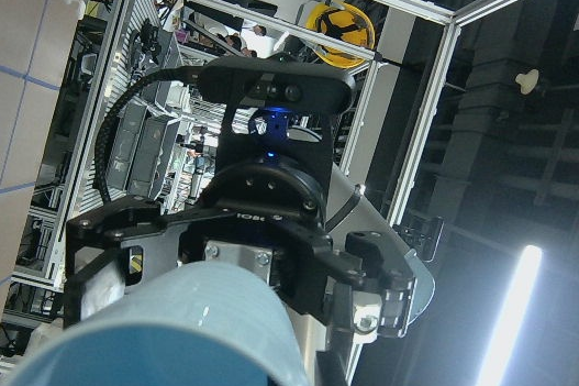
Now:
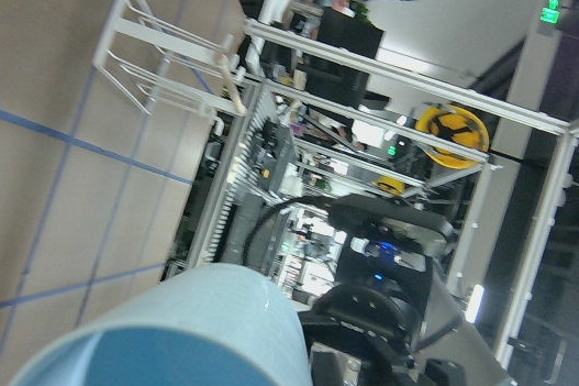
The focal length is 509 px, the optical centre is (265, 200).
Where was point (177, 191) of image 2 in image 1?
[42, 99]
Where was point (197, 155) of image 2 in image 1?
[64, 57]
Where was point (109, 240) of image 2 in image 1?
out of view
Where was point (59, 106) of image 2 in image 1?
out of view
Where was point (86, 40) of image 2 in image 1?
out of view
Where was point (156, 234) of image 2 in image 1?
[23, 149]
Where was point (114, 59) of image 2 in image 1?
out of view
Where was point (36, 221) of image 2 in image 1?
out of view
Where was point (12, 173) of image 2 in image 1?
out of view
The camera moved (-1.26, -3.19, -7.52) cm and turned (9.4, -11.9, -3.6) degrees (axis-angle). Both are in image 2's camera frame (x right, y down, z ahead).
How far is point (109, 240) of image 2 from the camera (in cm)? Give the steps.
In image 1: out of view, so can't triangulate
Depth by eye ≈ 98.5 cm
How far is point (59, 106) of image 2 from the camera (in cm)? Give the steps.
In image 1: out of view, so can't triangulate
Depth by eye ≈ 66.3 cm
